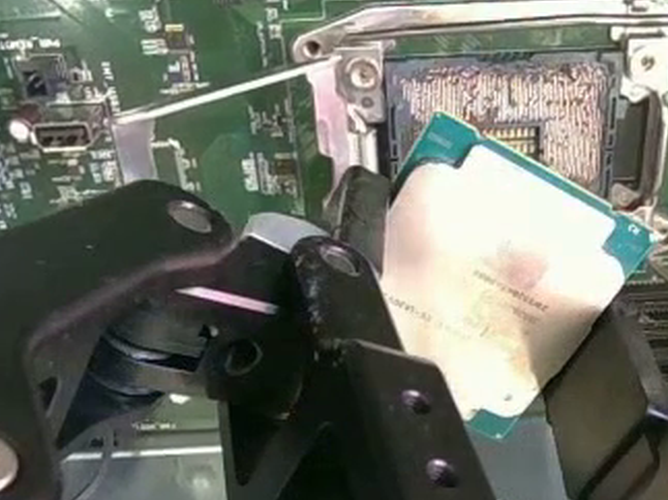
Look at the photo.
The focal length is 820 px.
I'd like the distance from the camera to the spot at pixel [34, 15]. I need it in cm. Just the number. 21.0
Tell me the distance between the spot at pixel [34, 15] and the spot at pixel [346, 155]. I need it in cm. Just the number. 8.1
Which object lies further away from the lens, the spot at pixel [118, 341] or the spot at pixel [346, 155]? spot at pixel [346, 155]
